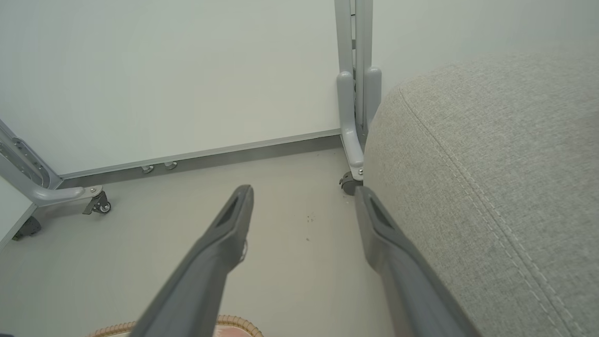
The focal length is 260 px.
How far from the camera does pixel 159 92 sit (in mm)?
640

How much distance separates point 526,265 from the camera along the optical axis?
14.6cm

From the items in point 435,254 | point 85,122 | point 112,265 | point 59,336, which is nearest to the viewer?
point 435,254

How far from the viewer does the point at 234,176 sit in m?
0.764

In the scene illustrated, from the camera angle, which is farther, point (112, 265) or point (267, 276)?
point (112, 265)

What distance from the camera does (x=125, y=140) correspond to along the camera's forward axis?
2.381 ft

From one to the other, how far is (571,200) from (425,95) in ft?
0.573

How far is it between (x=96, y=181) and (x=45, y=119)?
258 millimetres

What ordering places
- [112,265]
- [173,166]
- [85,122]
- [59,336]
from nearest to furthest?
[59,336], [112,265], [85,122], [173,166]

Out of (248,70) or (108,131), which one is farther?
(108,131)

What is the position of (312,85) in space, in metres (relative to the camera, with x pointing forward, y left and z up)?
(0.645, -0.033, 0.209)

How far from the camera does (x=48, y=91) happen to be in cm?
62.0

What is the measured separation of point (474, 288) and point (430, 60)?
59.5 cm

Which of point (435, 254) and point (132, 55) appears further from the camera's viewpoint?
point (132, 55)

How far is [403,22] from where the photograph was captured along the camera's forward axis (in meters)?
0.560

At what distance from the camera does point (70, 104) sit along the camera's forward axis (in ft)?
2.119

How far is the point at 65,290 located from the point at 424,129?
815 millimetres

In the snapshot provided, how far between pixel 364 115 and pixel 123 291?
71.1cm

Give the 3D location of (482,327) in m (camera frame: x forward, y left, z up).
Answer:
(0.155, -0.114, -0.099)

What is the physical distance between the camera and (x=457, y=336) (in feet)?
0.181

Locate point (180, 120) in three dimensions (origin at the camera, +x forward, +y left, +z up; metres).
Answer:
(0.693, 0.327, 0.132)

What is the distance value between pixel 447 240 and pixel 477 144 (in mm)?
84

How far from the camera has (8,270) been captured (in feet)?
2.098
